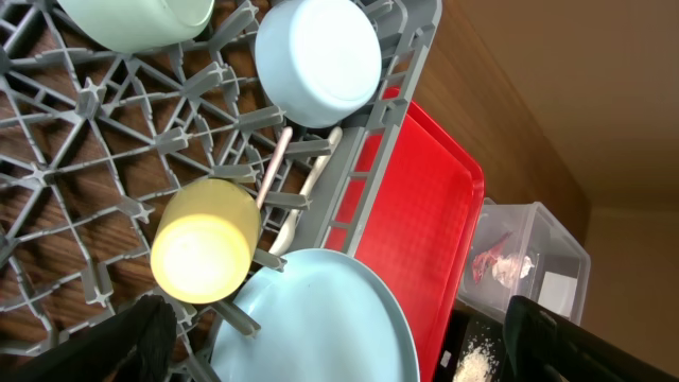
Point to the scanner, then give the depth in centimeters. I don't see any scanner in this image.
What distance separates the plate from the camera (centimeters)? 28.5cm
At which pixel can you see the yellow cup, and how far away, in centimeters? (204,253), 20.4cm
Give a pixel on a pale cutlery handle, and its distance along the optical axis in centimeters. (275,159), 31.9cm
